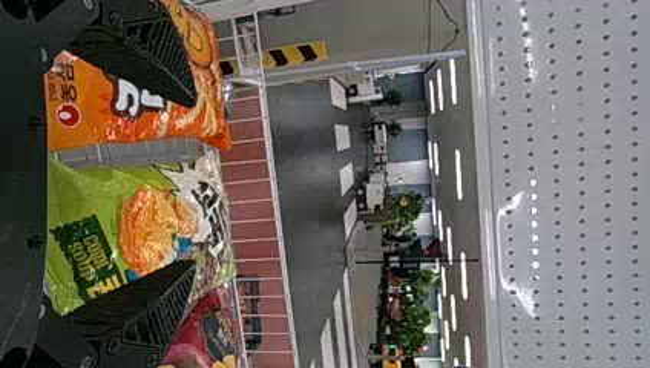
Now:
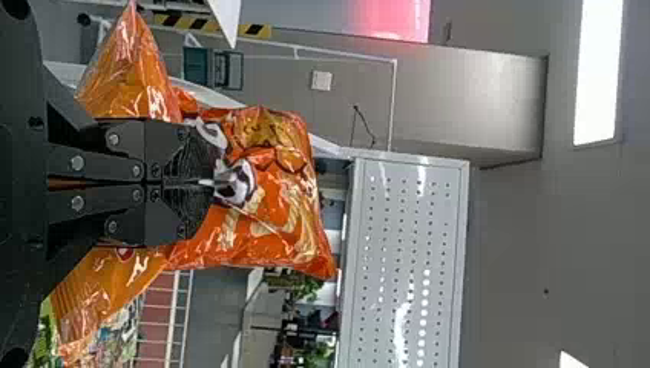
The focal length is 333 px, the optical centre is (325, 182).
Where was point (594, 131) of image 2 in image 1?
out of view
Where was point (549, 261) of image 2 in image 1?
out of view
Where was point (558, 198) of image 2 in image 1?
out of view
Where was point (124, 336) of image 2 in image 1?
[213, 250]
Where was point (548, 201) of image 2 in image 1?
out of view
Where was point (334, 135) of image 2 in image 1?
[408, 40]
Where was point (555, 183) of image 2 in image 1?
out of view
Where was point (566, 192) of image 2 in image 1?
out of view
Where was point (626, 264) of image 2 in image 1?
out of view
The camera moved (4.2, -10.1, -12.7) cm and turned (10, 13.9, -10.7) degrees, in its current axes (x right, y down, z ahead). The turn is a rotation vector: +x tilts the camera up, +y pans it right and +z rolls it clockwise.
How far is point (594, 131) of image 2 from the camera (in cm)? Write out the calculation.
In image 1: out of view, so can't triangulate
Estimated depth ~ 180.9 cm
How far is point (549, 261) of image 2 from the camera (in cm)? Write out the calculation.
In image 1: out of view, so can't triangulate
Estimated depth ~ 202.5 cm
